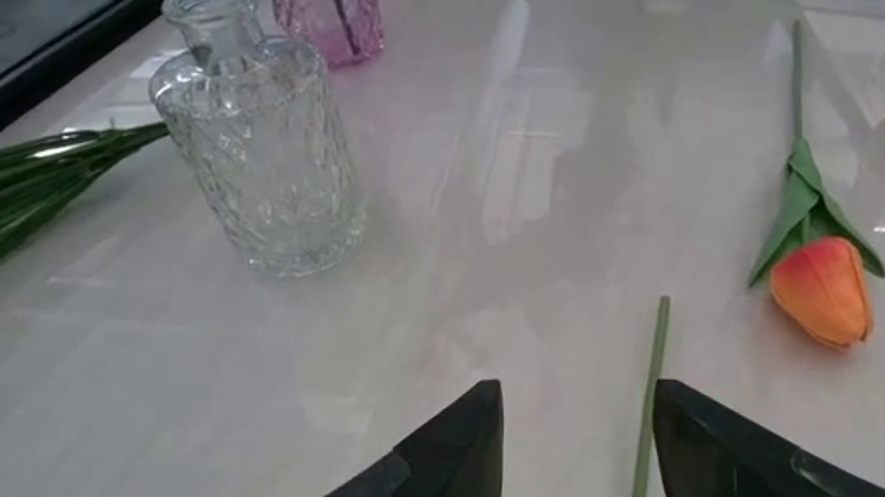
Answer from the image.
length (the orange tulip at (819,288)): 4.1 centimetres
